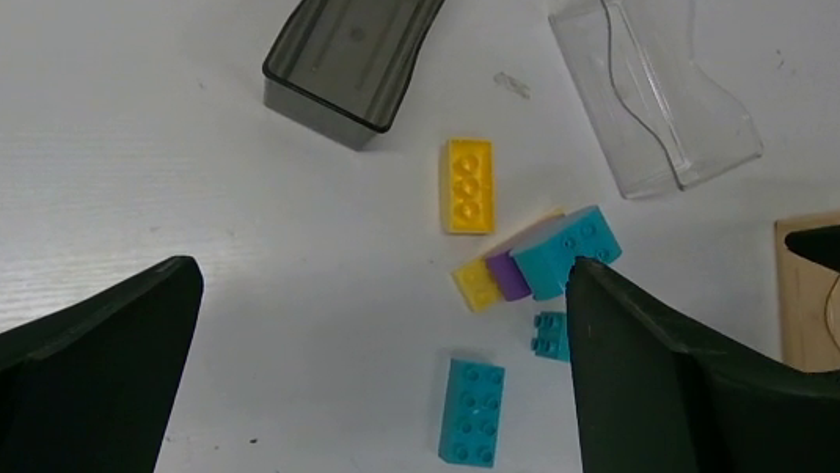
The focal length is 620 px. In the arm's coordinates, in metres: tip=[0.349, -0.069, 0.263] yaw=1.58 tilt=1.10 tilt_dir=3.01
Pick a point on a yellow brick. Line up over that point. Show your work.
Yellow brick: pixel (467, 159)
Spot straight below the gripper: (273, 307)
Offset right in the picture: about 0.123 m
Offset up in the picture: about 0.100 m
Picture right, in the arm's axes = (cos(yaw), sin(yaw)) = (cos(1.58), sin(1.58)) = (-0.009, 1.000)
Picture up, in the arm's axes = (-sin(yaw), cos(yaw)) = (-1.000, -0.009)
Move = offset right * picture right + offset up * picture up = 0.123 * (-0.009, 1.000) + 0.100 * (-1.000, -0.009) = (-0.101, 0.122) m
Target = tip + move = (0.349, -0.069) + (-0.101, 0.122) = (0.248, 0.053) m
Length of the move = sqrt((-0.101)^2 + 0.122^2) = 0.158 m
Lined up already (within 0.02 m)? 0.158 >= 0.02, so no
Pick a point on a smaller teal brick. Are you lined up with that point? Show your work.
Smaller teal brick: pixel (470, 428)
Spot straight below the gripper: (273, 307)
Offset right in the picture: about 0.124 m
Offset up in the picture: about -0.073 m
Picture right, in the arm's axes = (cos(yaw), sin(yaw)) = (cos(1.58), sin(1.58)) = (-0.009, 1.000)
Picture up, in the arm's axes = (-sin(yaw), cos(yaw)) = (-1.000, -0.009)
Move = offset right * picture right + offset up * picture up = 0.124 * (-0.009, 1.000) + (-0.073) * (-1.000, -0.009) = (0.072, 0.125) m
Target = tip + move = (0.349, -0.069) + (0.072, 0.125) = (0.421, 0.056) m
Length of the move = sqrt(0.072^2 + 0.125^2) = 0.144 m
Lined up (within 0.02 m)? 0.144 >= 0.02, so no
